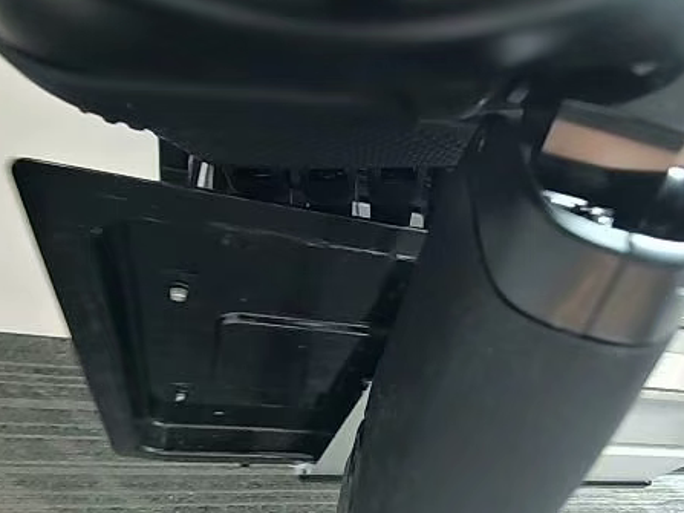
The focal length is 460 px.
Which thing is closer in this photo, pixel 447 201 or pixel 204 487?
pixel 447 201

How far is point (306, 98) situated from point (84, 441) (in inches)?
30.28

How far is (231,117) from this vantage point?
0.067 metres

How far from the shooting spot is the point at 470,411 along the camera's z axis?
0.069m

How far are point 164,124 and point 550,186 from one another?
0.178 ft

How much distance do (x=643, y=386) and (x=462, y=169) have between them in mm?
40

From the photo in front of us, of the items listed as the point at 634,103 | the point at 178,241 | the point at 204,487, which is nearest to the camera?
the point at 634,103

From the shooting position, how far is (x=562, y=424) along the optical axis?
66 mm

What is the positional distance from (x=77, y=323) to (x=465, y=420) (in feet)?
0.519

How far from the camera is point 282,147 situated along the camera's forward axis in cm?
7.6

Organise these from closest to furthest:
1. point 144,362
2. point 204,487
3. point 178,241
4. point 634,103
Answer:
1. point 634,103
2. point 178,241
3. point 144,362
4. point 204,487

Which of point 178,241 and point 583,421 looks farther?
point 178,241

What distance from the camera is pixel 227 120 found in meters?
0.068

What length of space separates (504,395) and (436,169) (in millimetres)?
46

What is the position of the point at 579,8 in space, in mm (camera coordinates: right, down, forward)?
(25, -26, 48)

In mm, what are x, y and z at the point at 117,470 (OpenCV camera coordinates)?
(-311, 298, 671)

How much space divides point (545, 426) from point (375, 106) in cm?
5.2

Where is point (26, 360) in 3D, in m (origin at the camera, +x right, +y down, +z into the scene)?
(-0.470, 0.156, 0.729)

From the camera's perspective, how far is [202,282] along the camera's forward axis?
0.576ft

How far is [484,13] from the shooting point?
0.161ft

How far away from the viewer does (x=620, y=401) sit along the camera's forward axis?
6.4 cm

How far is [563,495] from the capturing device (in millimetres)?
75

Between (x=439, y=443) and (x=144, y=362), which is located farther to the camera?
(x=144, y=362)
